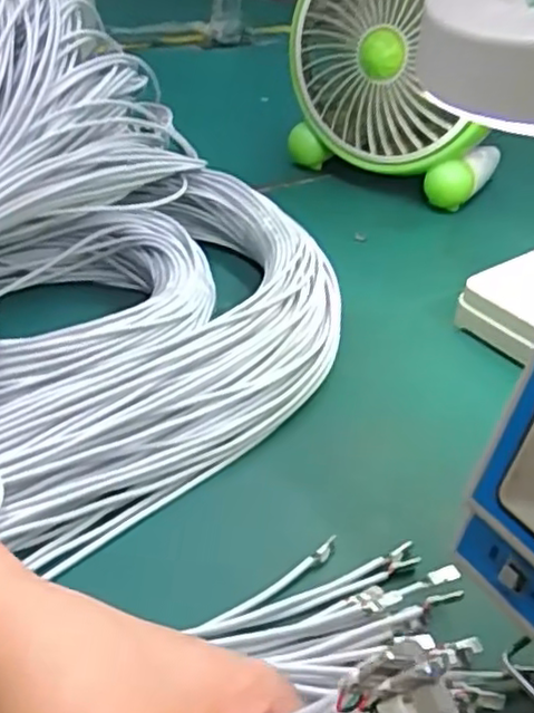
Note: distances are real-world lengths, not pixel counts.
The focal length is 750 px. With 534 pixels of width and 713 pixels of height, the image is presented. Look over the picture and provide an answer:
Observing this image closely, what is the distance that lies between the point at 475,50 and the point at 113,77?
0.291 meters

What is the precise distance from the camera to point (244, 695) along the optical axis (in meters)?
0.182

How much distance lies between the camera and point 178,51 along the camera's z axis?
110.7 centimetres

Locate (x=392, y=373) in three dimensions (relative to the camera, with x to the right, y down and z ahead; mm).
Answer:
(86, 12, 526)

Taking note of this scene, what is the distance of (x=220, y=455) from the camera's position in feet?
1.357

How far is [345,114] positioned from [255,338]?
0.374 m

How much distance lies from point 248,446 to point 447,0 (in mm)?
273

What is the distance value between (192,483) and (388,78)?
0.440 meters

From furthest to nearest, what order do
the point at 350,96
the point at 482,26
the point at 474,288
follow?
the point at 350,96, the point at 474,288, the point at 482,26

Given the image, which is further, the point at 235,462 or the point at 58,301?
the point at 58,301

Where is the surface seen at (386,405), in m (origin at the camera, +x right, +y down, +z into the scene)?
(0.077, 0.033, 0.500)

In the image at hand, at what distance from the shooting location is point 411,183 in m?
0.730

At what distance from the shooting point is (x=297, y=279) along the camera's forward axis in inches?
20.47

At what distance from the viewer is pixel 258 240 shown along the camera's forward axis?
0.599 metres

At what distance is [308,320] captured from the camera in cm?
49.6

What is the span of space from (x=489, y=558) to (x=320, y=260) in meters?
0.325

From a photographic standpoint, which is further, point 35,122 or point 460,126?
point 460,126

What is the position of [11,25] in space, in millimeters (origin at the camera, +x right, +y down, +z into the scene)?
(-178, -230, 522)

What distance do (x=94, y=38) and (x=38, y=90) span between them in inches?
2.74

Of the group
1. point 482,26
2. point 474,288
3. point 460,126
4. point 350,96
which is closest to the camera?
point 482,26

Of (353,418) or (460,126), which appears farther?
(460,126)

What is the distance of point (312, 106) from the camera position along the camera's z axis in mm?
757

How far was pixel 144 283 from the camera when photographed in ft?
1.835
